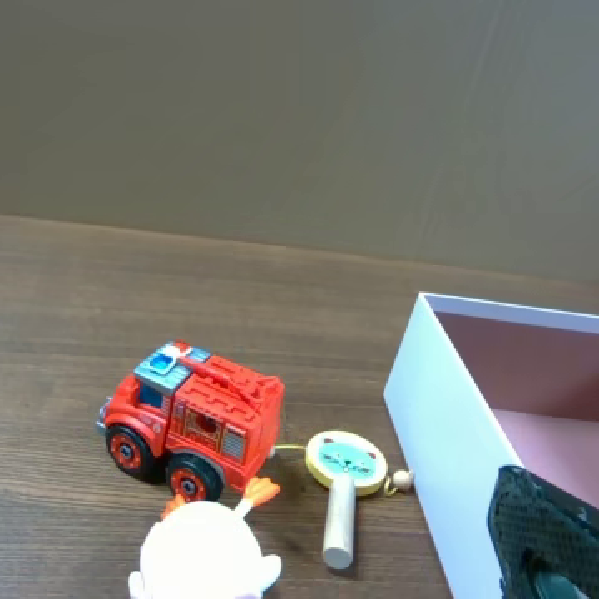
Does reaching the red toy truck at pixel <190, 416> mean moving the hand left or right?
Left.
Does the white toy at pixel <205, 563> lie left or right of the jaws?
Left.
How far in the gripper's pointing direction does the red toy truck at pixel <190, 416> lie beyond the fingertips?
~0.158 m.
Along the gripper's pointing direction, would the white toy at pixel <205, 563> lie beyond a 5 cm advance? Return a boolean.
True
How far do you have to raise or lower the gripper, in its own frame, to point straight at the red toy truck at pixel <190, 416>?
Down by 0.108 m.
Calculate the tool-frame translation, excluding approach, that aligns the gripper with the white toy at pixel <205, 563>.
Left by 0.011 m, down by 0.123 m.
